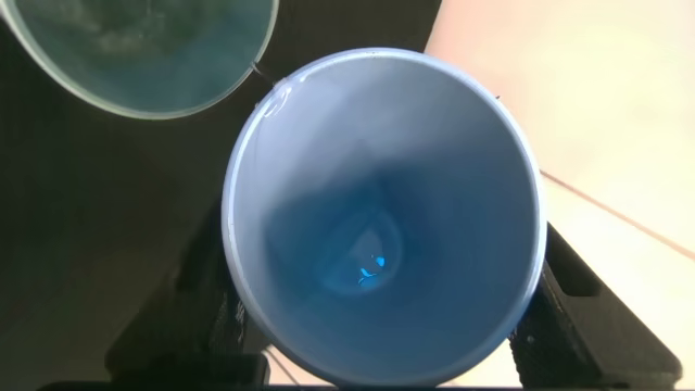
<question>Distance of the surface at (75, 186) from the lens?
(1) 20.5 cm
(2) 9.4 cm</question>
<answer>1</answer>
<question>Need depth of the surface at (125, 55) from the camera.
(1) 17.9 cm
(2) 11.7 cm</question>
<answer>1</answer>
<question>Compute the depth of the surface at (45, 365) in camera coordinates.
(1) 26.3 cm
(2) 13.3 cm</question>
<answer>1</answer>
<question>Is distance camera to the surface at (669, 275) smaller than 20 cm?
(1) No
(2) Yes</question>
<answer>1</answer>
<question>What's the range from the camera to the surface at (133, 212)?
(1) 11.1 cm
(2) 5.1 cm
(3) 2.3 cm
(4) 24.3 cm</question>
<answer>4</answer>
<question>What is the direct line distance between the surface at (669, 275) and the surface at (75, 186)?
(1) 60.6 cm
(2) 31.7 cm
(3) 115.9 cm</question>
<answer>1</answer>
